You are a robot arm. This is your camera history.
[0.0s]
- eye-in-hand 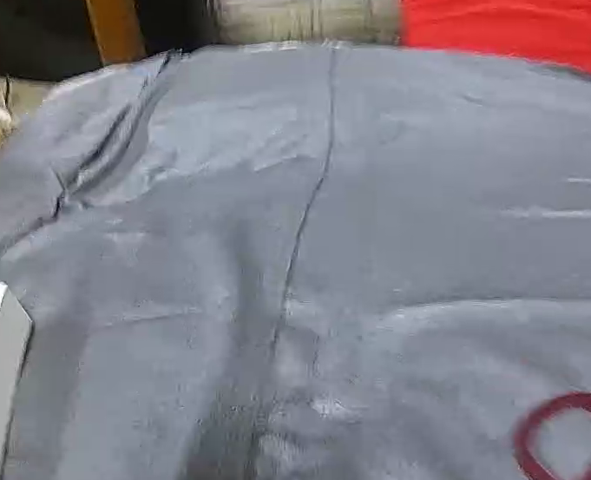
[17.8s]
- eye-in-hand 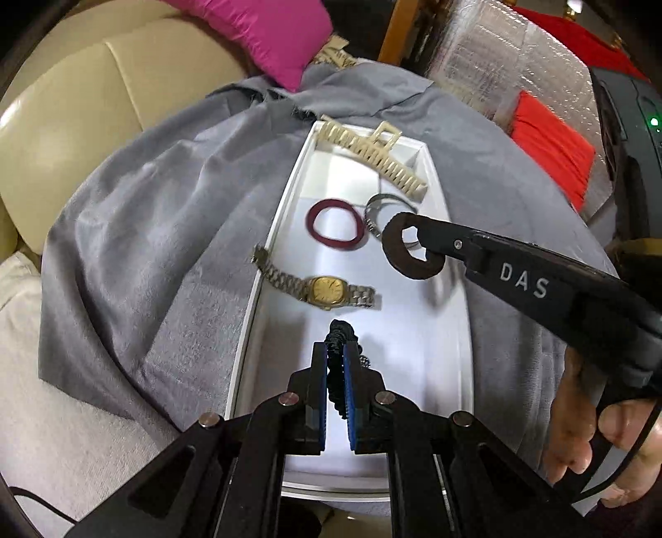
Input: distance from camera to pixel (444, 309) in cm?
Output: 17.2 cm
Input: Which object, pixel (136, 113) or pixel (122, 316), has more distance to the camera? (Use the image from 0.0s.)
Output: pixel (136, 113)
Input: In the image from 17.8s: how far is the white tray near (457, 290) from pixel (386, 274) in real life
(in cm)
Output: 5.9 cm
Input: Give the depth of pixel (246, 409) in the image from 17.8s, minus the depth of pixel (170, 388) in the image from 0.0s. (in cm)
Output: -17.4 cm
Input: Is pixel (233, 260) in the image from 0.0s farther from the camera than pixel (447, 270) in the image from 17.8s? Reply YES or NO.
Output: YES
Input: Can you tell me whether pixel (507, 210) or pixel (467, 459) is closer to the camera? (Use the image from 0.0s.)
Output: pixel (467, 459)
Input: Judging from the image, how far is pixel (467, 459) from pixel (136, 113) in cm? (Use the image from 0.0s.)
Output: 55.4 cm
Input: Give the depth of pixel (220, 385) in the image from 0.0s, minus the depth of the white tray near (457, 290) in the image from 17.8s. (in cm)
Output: 13.5 cm
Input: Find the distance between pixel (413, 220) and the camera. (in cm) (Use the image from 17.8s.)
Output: 15.5 cm
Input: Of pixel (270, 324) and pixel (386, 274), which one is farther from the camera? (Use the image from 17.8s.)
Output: pixel (386, 274)
